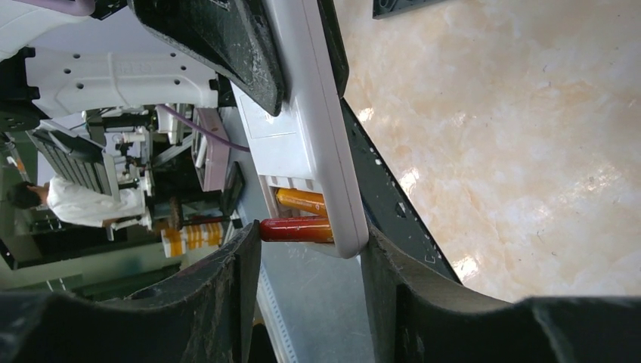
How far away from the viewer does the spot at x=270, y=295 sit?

It's about 75.9 centimeters away.

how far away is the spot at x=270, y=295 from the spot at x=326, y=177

It's about 71.2 centimeters.

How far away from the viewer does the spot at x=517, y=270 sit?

Somewhere near 27.2 centimeters.

